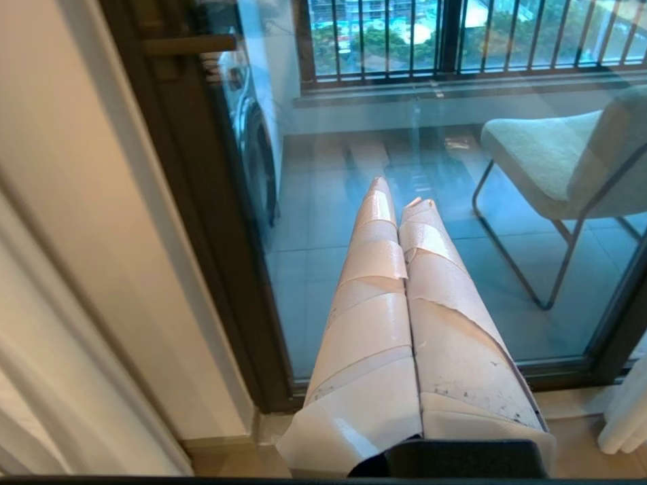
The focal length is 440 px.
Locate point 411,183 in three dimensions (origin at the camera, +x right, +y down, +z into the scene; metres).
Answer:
(0.161, -0.107, 0.797)

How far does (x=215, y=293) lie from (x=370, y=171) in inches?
16.39

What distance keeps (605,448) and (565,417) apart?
0.12 m

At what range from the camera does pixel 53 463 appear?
792 millimetres

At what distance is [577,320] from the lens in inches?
40.88

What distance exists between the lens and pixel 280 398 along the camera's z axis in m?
1.15

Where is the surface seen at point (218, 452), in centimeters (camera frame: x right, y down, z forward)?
(-26.5, 53.7, 113.2)

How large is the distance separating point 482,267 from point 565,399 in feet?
1.86

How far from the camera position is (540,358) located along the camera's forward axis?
45.07 inches

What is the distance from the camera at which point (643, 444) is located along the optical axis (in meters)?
1.08

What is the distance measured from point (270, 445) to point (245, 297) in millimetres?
464

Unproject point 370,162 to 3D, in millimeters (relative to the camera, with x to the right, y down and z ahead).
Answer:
(84, -138, 771)

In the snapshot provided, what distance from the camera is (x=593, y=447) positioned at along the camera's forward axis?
3.527 feet

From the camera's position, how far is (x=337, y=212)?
2.774ft

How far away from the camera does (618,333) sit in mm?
1048

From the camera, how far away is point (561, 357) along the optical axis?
1141 millimetres
